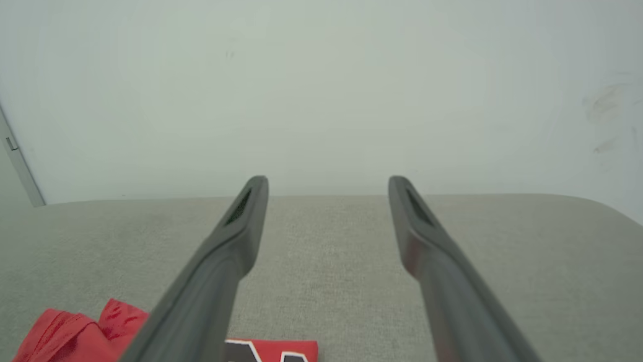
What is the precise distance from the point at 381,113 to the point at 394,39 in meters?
0.141

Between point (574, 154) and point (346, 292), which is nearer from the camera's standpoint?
point (346, 292)

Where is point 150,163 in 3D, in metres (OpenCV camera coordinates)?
(-0.423, -0.044, 0.751)

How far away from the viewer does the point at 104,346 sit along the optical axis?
0.767 ft

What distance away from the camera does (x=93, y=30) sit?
639 millimetres

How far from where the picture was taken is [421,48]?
555 millimetres

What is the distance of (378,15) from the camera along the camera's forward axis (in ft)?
1.788

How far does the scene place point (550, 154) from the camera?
59.2cm

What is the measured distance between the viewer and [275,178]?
0.706 metres

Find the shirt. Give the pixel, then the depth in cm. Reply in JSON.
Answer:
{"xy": [53, 350], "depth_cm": 22.2}

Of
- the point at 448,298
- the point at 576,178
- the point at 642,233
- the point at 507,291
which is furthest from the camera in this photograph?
the point at 576,178

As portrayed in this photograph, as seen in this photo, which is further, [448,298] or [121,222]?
[121,222]

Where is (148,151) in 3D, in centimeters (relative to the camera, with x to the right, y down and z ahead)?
(-42.3, -7.2, 73.9)

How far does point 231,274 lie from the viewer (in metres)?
0.078

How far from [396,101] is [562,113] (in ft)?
1.023

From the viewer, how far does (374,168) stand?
2.171 ft

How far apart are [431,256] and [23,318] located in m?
0.422

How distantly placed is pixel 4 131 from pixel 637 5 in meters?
1.412
